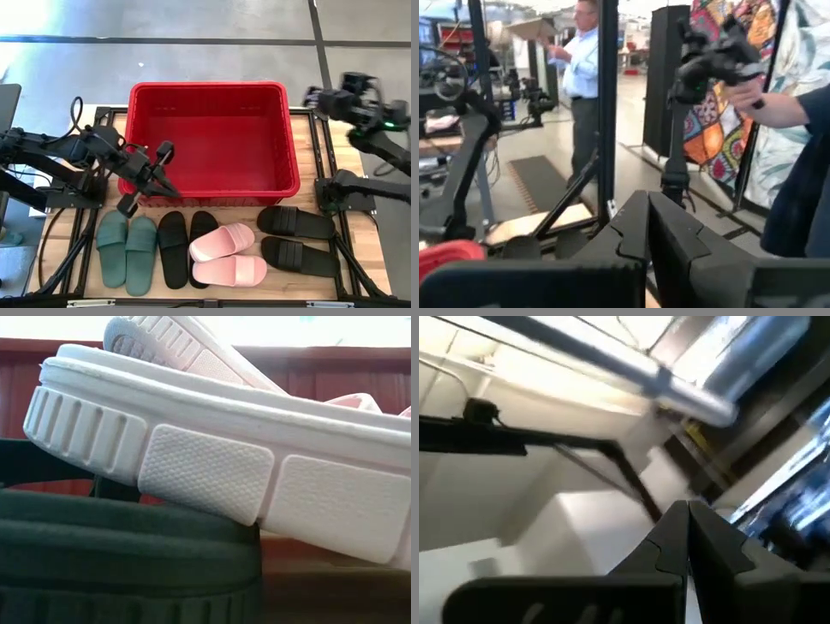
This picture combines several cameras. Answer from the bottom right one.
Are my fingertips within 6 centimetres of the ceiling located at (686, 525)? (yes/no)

yes

